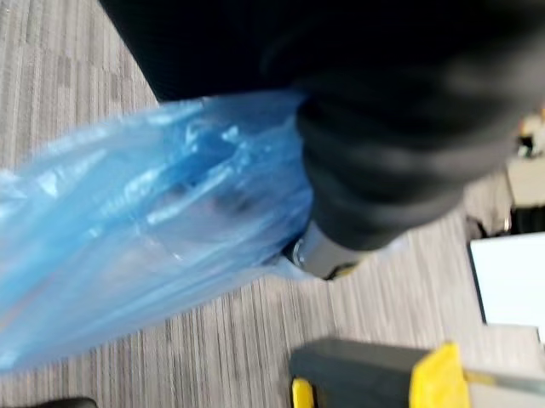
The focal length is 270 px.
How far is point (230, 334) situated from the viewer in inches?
28.08

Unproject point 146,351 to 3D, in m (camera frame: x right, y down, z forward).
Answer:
(-0.282, 0.283, 0.571)

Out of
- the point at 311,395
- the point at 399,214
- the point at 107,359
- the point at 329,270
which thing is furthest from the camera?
the point at 311,395

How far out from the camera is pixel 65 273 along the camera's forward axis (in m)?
0.099

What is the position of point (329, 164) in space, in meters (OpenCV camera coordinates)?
(0.014, -0.015, 0.072)

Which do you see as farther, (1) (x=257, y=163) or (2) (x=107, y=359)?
(2) (x=107, y=359)

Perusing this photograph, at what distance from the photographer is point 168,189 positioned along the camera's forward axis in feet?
0.314

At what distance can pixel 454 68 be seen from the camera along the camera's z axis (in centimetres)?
4.5

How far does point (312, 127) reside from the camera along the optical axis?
0.227ft

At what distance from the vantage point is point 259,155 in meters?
0.092

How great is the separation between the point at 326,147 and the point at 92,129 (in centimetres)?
8.0

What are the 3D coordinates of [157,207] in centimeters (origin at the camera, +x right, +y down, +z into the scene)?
(-4.3, -0.4, 9.6)

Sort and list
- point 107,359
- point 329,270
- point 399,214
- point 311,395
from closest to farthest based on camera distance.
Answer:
1. point 399,214
2. point 329,270
3. point 107,359
4. point 311,395

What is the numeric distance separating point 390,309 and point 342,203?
4.477ft

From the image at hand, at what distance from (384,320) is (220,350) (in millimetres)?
831

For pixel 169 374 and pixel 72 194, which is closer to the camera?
pixel 72 194

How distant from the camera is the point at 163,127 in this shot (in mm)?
90

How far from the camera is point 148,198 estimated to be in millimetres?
96

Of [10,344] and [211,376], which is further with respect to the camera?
[211,376]

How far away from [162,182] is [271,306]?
0.768 m

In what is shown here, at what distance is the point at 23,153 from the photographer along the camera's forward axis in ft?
1.649

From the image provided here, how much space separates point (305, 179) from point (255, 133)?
0.079 ft
